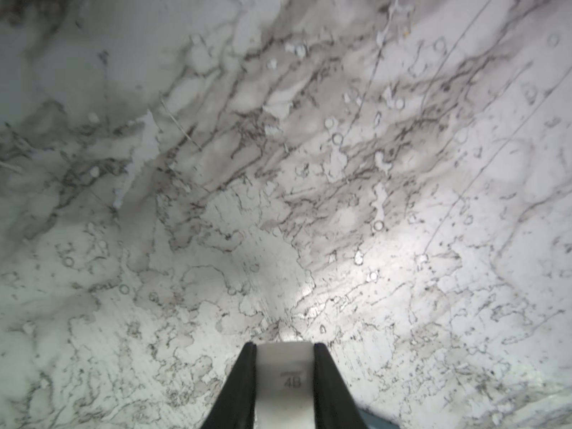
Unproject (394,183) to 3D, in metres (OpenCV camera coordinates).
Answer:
(0.054, -0.014, 0.121)

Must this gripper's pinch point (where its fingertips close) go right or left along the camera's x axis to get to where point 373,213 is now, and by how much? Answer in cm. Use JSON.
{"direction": "right", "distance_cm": 4.7}

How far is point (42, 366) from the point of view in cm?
12.9

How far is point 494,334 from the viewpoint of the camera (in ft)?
0.464

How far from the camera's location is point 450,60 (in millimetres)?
111

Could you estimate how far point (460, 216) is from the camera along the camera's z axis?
4.97 inches

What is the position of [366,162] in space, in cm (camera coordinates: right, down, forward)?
(3.9, -2.3, 11.8)

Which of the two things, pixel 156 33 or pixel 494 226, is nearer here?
pixel 156 33

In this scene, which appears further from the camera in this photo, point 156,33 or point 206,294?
point 206,294

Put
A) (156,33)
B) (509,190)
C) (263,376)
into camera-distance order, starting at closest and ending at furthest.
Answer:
1. (263,376)
2. (156,33)
3. (509,190)

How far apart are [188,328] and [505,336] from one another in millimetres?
182

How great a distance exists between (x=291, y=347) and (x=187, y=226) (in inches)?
2.84

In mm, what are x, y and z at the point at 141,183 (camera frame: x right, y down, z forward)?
(-69, -14, 113)

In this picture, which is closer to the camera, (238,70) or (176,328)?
(238,70)

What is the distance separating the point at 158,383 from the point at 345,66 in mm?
184

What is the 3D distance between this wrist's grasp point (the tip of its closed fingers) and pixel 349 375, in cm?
7.1

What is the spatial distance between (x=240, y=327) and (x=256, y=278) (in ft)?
0.094

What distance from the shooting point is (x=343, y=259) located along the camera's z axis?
12.7 cm

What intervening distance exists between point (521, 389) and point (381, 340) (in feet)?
0.320

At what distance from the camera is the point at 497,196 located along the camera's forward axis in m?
0.125

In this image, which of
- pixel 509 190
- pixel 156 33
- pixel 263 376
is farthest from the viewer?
pixel 509 190

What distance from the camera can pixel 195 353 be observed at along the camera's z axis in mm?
132

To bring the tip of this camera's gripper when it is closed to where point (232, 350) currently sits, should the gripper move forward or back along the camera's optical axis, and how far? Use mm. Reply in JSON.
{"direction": "forward", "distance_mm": 39}

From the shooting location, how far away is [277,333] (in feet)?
0.435

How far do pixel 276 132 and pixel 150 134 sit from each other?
5.8cm

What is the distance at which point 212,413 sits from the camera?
0.060m

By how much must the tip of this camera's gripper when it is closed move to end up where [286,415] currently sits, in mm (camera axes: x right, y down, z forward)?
(3, 12, -13)
